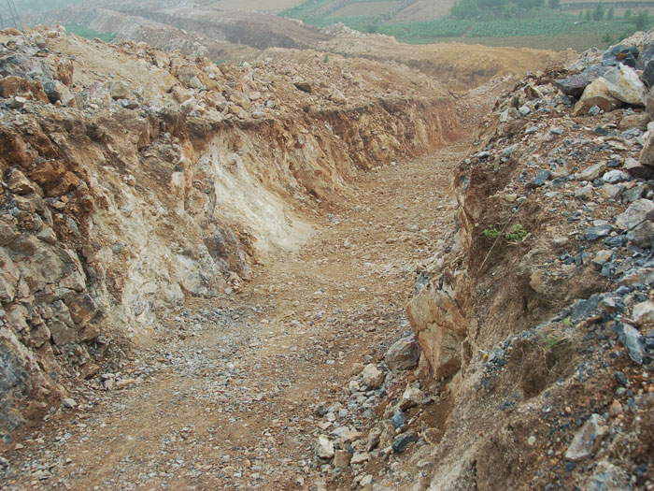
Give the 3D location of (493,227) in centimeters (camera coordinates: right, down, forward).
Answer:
(222, -24, 621)

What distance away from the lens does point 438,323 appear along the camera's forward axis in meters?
7.14

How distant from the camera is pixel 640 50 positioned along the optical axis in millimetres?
8672

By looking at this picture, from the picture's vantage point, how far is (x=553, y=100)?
8.80 meters

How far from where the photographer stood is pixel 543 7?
234 feet

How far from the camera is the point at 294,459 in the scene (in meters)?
7.19

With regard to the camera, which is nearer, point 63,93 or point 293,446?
point 293,446

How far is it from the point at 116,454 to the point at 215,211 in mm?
7969

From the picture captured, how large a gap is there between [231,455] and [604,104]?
823 centimetres

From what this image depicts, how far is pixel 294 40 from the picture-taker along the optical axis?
5369cm

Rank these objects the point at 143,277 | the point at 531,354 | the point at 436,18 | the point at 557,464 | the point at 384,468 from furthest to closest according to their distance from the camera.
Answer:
the point at 436,18
the point at 143,277
the point at 384,468
the point at 531,354
the point at 557,464

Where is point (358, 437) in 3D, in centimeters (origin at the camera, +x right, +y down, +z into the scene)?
(48, 296, 721)

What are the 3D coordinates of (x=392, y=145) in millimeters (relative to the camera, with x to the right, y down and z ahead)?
(3735, -5669, 26422)

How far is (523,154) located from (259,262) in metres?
8.75

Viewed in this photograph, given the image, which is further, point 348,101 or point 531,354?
point 348,101

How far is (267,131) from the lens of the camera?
18.0 meters

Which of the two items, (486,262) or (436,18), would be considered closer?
(486,262)

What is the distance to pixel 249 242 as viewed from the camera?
14.3m

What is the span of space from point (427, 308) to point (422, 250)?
7511mm

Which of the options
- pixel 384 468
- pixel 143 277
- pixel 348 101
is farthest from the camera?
pixel 348 101

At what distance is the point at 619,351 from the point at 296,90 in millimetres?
20921

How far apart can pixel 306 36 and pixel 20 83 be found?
167 ft

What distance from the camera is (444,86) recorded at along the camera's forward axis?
41.0 meters
